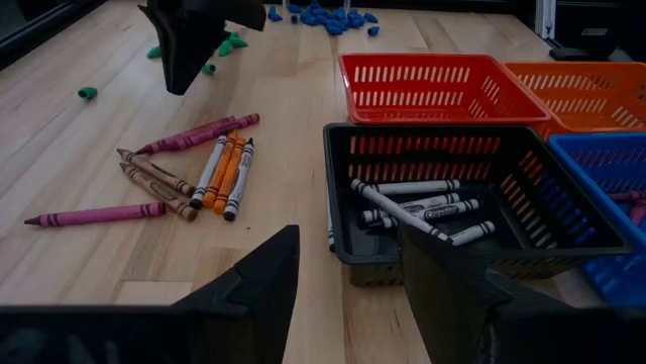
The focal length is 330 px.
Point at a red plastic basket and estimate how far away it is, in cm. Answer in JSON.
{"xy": [407, 89], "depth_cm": 33.1}
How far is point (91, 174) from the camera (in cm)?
26.5
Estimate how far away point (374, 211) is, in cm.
23.7
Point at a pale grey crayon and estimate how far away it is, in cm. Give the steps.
Location: (445, 185)
Opposite edges: (376, 190), (459, 184)
Apparent size = sqrt((459 - 376)^2 + (190 - 184)^2) = 83 px
Actual size: about 6.9 cm
Distance from the camera = focal length * actual size / apparent size = 330 * 6.9 / 83 = 27.4 cm
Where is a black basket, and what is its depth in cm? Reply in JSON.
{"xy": [503, 165], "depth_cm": 25.6}
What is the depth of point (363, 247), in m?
0.225
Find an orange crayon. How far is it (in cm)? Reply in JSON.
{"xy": [232, 167], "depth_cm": 26.6}
